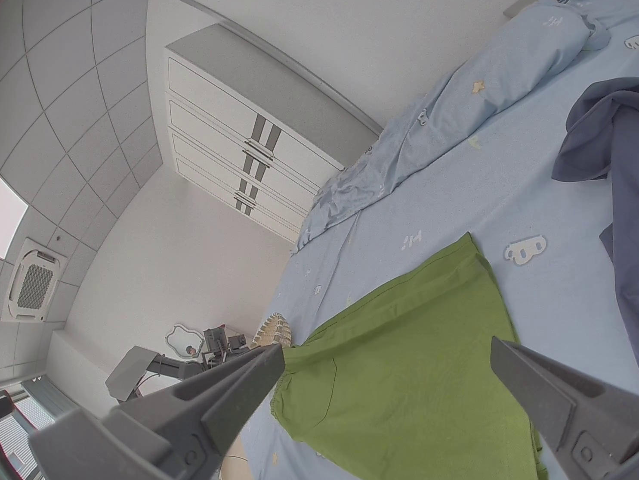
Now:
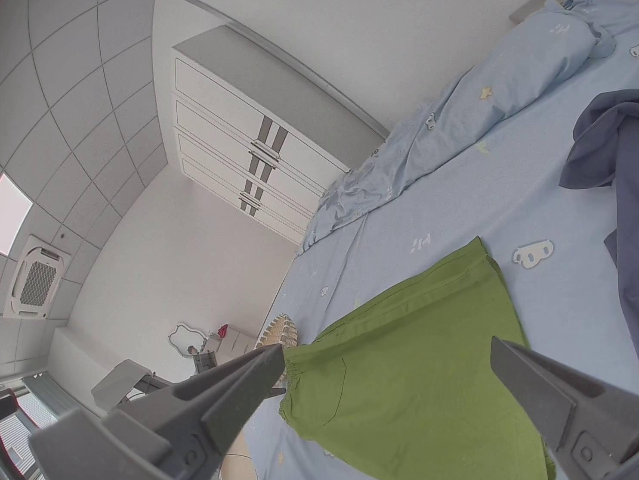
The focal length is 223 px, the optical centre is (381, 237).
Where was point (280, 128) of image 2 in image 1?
[274, 126]
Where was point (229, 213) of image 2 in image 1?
[225, 212]
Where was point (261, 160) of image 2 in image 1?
[255, 159]
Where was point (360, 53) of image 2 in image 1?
[354, 50]
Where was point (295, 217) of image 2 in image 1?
[290, 216]
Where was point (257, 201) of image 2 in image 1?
[252, 200]
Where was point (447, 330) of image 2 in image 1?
[436, 329]
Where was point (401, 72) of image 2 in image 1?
[395, 68]
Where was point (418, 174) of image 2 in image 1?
[410, 170]
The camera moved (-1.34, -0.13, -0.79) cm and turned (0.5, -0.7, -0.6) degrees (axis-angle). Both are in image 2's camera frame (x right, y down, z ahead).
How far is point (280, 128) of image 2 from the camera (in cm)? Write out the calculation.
Match in image 1: (274, 126)
Lens distortion: too large to triangulate
Depth ≈ 125.2 cm
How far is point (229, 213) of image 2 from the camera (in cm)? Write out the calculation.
Match in image 1: (225, 212)
Lens distortion: too large to triangulate
Depth ≈ 304.6 cm
